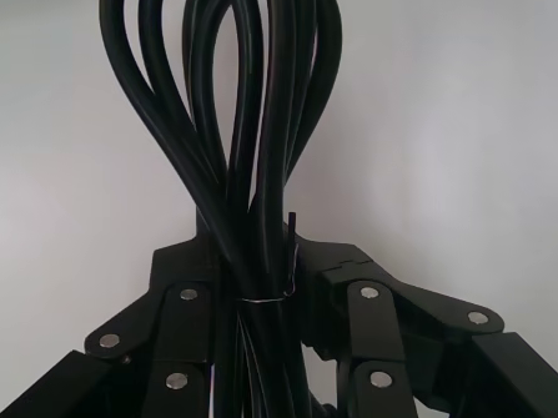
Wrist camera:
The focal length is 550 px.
[request] How far is pixel (412,132) to pixel (323,161), in cm?
[reply] I get 3.8cm.
[request] What's the length of the vector from pixel (30,311) to pixel (351,106), in cm?
[reply] About 18.0cm.
[request] From where this photo was taken, how far away is pixel (387,185), in cm?
[reply] The camera is 23.9cm from pixel (387,185).
[request] camera to pixel (323,161) distance pls
In cm, please.
[reply] That's 24.0cm.
[request] Please report the distance between the lens and pixel (351,106). In cm, please.
[reply] I'd say 23.8cm.
